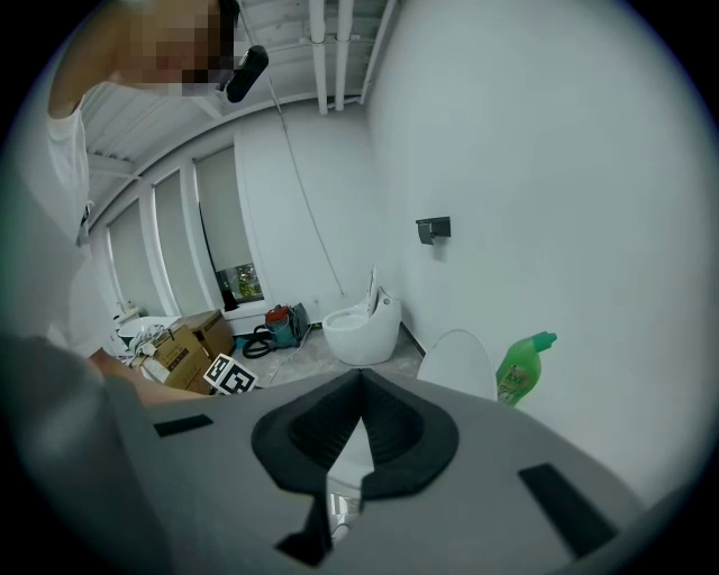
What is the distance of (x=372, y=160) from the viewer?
1.597 meters

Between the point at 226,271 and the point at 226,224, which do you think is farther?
the point at 226,271

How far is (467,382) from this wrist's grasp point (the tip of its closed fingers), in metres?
0.384

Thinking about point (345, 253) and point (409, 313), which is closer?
point (409, 313)

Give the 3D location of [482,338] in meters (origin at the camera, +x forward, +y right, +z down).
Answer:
(0.653, 0.545, 0.241)

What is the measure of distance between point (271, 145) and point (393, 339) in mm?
2359

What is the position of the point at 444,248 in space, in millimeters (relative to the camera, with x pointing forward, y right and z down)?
(844, 441, -197)

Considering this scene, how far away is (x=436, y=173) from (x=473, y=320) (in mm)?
751

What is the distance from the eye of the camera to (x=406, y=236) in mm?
1298

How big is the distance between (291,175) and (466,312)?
2.003 meters

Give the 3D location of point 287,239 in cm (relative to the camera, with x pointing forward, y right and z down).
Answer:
(174.6, -82.6, -50.5)

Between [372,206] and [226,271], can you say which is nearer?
[372,206]

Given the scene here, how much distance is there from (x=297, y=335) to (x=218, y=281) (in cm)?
141.6

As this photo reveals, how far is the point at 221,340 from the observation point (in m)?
1.541

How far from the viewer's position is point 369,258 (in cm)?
189.6

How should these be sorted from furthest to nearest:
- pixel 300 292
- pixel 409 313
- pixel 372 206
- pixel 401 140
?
pixel 300 292 → pixel 372 206 → pixel 409 313 → pixel 401 140

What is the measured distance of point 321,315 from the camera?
2036 mm

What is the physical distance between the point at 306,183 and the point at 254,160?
2.299 feet

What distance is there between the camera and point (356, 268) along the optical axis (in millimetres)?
1916

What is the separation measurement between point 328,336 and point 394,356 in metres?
0.613

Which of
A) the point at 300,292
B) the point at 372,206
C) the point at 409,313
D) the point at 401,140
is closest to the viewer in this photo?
the point at 401,140

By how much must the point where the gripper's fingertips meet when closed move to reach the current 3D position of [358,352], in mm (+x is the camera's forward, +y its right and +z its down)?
(1192, -17, 480)

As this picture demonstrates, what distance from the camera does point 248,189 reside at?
1.532 meters

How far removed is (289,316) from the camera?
5.721 ft

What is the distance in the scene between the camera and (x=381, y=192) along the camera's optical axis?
1.623 metres

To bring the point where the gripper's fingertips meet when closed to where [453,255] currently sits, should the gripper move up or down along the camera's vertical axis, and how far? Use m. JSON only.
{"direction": "up", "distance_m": 0.203}

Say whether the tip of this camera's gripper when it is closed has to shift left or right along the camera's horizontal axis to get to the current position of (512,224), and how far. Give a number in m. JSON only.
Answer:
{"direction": "right", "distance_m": 0.492}
